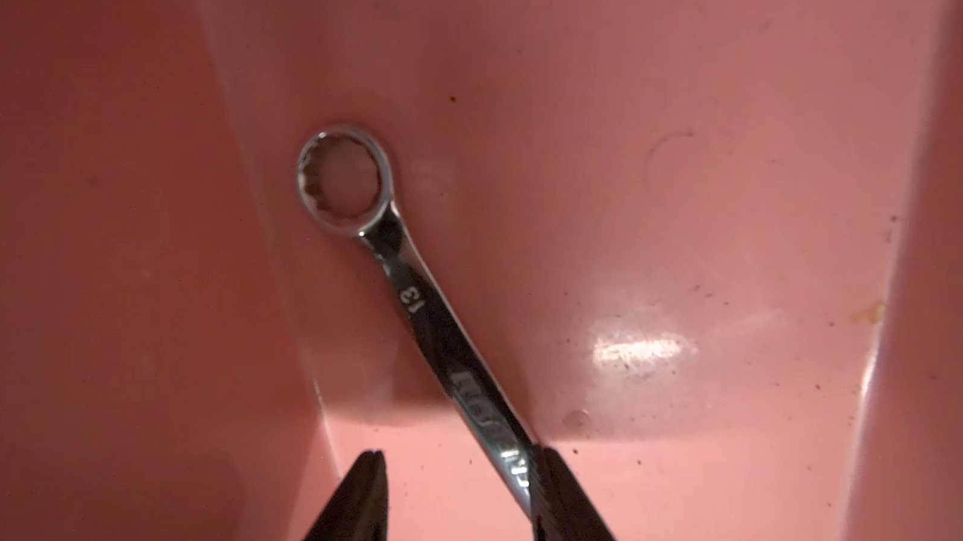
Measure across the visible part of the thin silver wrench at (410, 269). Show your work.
Physical size: about 8.2 cm
Edge pixels: (314, 135), (528, 433)
Apparent size = sqrt((528 - 314)^2 + (433 - 135)^2) = 367 px
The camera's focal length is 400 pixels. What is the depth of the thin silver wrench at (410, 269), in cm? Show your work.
Depth = focal length * physical size / apparent size = 400 * 8.2 / 367 = 8.9 cm
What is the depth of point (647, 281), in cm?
8.7
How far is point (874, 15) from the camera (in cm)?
7.0
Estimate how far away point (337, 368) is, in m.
0.101
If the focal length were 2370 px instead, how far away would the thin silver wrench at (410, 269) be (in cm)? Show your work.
Depth = focal length * physical size / apparent size = 2370 * 8.2 / 367 = 53.0 cm
